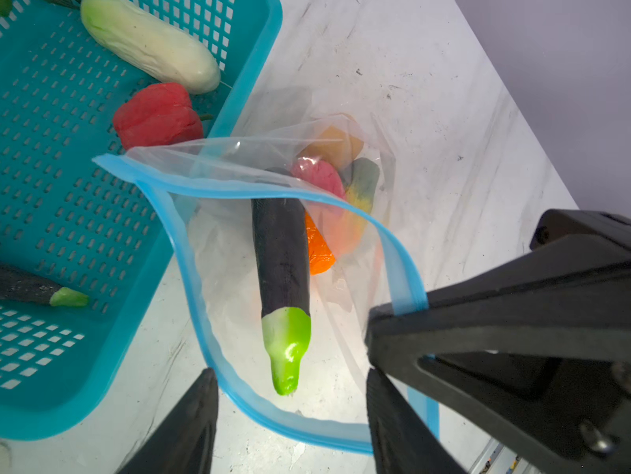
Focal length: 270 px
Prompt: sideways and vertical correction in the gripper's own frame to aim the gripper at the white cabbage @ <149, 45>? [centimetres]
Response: left 13.7 centimetres, up 12.4 centimetres

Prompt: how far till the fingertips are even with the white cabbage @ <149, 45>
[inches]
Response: 9.6 inches

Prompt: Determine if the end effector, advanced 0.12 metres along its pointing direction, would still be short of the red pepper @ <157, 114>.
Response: yes

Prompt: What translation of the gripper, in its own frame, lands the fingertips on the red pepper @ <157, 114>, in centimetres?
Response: left 11.9 centimetres, up 7.0 centimetres, forward 19.5 centimetres

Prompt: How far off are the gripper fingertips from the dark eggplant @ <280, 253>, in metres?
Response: 0.086 metres

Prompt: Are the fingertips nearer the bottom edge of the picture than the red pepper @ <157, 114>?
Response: yes

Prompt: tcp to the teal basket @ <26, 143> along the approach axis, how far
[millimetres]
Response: 204 millimetres

